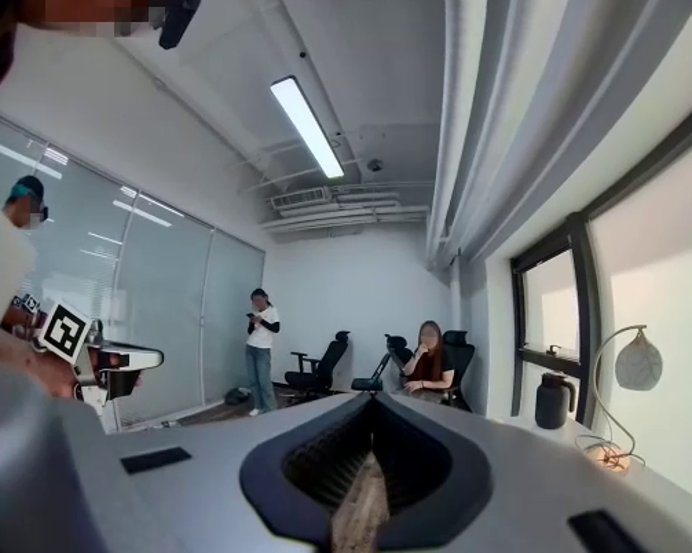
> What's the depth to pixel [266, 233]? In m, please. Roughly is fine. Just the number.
3.7
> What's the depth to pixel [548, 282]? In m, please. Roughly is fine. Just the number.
1.1
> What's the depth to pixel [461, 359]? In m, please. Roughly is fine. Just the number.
1.8
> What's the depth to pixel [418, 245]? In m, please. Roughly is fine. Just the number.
3.1
